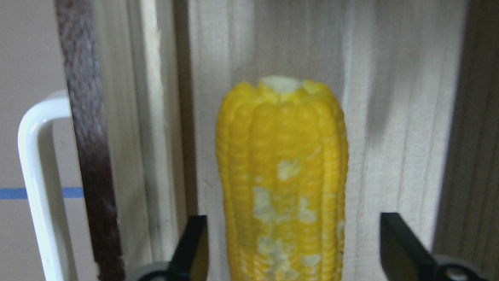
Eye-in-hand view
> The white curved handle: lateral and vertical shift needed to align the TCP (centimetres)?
9.6 cm left, 3.7 cm up
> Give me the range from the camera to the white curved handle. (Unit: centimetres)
14.6 cm
